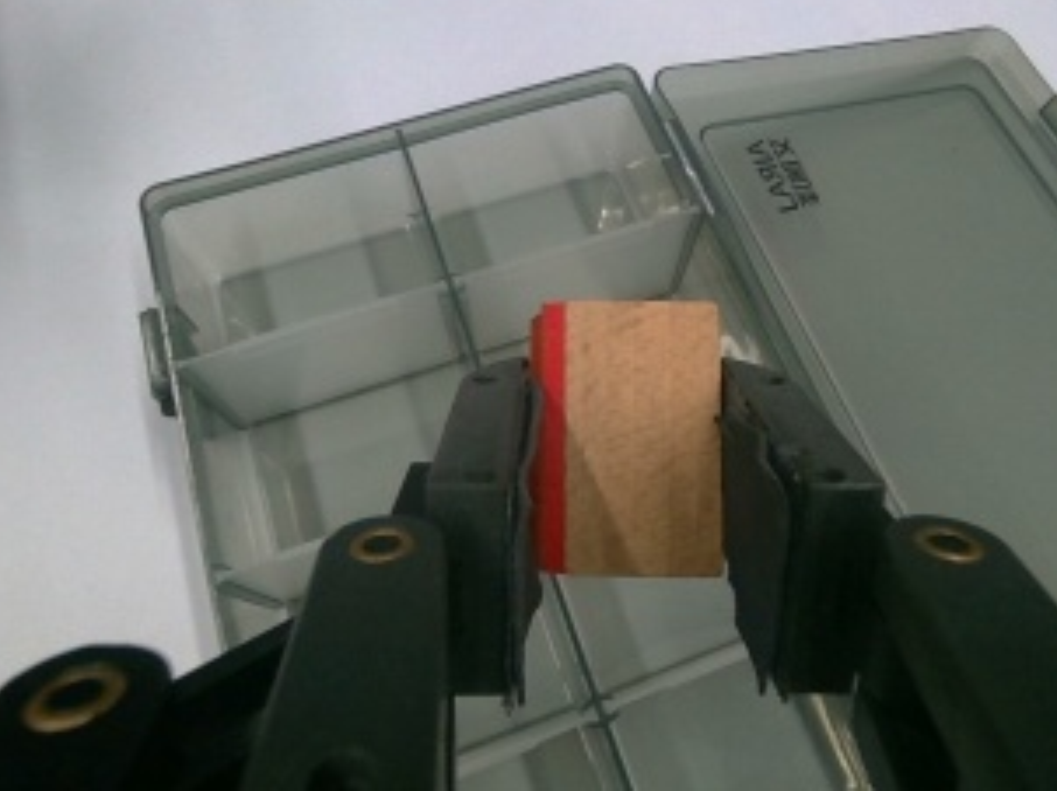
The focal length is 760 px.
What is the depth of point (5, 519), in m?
0.19
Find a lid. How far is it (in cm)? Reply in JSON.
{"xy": [1020, 355], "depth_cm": 21.2}
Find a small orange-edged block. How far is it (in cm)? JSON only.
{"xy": [624, 355], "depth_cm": 8.4}
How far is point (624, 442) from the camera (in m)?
0.08
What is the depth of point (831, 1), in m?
0.27
